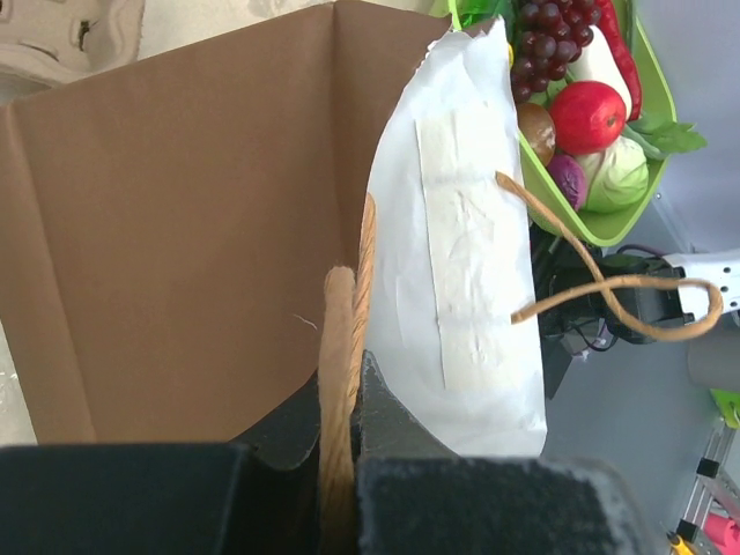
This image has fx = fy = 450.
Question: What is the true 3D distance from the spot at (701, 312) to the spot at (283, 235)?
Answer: The estimated distance from the spot at (283, 235) to the spot at (701, 312) is 43.6 cm.

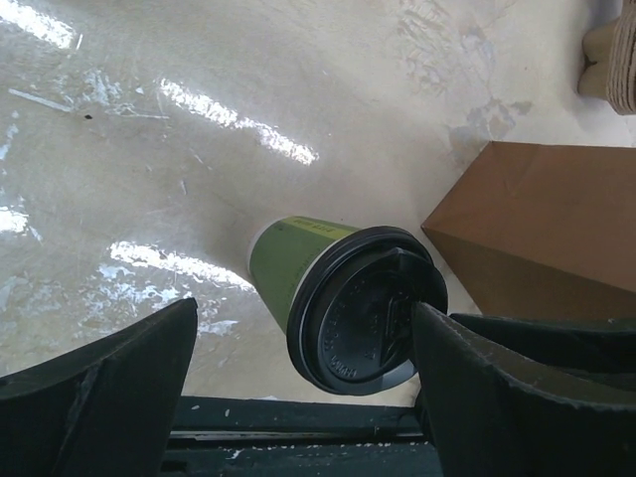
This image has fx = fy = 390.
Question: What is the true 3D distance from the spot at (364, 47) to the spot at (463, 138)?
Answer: The estimated distance from the spot at (463, 138) to the spot at (364, 47) is 13.1 cm.

